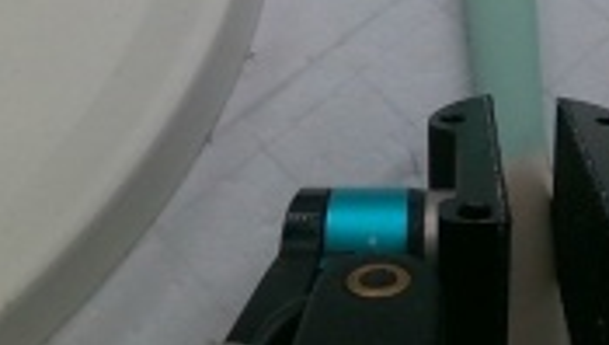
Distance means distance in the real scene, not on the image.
est. distance the spot at (607,266) to the spot at (360,92) ... 61 millimeters
camera-to-spot at (607,266) distance ... 71 millimeters
nearer of the spot at (360,92) and the spot at (429,217) ... The spot at (429,217)
distance from camera to the spot at (53,1) ... 125 millimeters
closest between the spot at (297,301) and the spot at (186,207) ... The spot at (297,301)
viewer distance to the spot at (127,224) ... 114 millimeters
